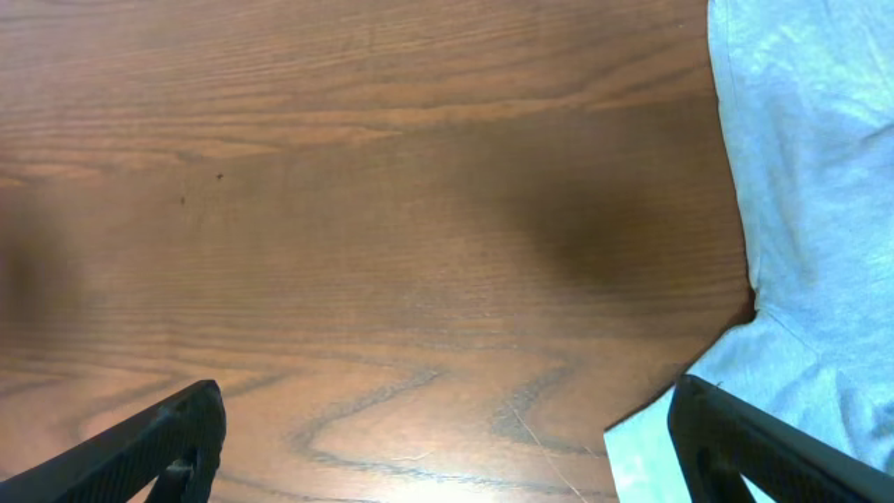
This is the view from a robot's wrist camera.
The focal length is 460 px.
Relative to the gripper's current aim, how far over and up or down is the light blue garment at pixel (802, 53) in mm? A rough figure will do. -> right by 237 mm, up by 66 mm
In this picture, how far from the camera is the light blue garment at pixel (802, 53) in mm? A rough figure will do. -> ~298 mm
